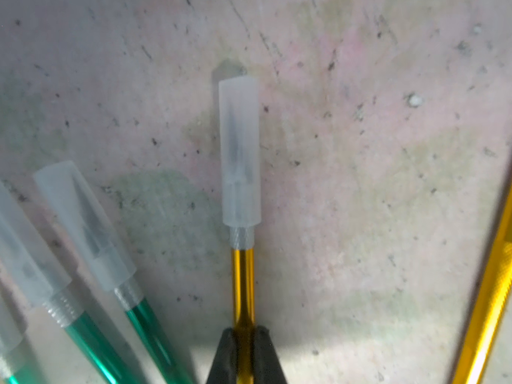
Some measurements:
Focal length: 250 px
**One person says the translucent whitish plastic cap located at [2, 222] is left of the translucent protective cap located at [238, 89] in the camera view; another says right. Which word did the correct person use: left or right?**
Left

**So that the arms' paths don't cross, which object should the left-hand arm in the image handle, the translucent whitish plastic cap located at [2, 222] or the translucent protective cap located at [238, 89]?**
The translucent whitish plastic cap

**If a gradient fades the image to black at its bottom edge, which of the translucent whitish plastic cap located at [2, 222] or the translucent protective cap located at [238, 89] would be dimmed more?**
The translucent whitish plastic cap

